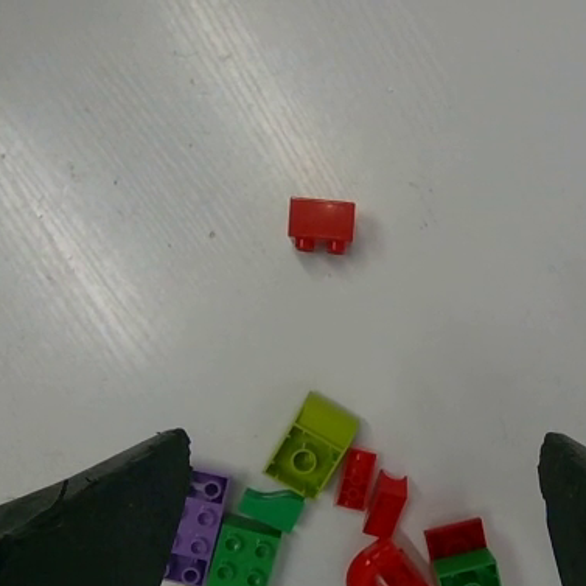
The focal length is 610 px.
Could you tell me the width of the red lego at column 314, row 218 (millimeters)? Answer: 20 mm or so.
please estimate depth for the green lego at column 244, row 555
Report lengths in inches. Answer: Roughly 12.7 in from the viewpoint.
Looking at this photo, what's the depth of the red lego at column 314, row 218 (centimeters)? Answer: Roughly 29.5 cm from the viewpoint.
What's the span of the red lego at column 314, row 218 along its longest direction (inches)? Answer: Maybe 1.2 in.
